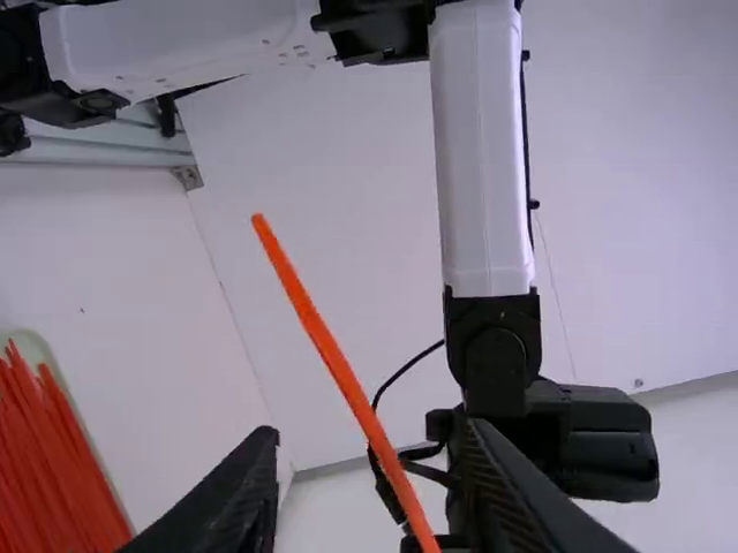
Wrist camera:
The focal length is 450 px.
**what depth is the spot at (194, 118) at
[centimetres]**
79.9 cm.

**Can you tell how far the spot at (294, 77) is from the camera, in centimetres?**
77.4 cm.

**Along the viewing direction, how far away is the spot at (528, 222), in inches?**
10.8 in.

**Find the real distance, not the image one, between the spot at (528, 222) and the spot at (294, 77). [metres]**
0.632 m.

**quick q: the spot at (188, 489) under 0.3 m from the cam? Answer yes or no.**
No.

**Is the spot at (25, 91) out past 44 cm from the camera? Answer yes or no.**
No.

